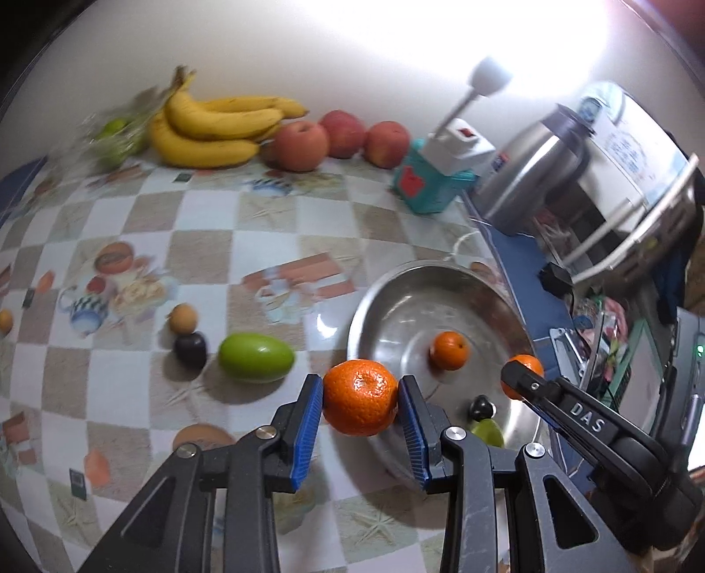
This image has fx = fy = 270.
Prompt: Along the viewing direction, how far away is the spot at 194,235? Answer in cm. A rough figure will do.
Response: 23 centimeters

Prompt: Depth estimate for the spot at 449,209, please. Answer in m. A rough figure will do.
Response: 0.40 meters

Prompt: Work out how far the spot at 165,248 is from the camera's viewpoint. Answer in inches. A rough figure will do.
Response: 8 inches

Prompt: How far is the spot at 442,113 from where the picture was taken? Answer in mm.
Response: 393 millimeters

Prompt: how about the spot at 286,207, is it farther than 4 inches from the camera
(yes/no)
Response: yes

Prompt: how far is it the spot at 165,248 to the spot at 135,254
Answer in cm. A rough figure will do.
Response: 4 centimeters

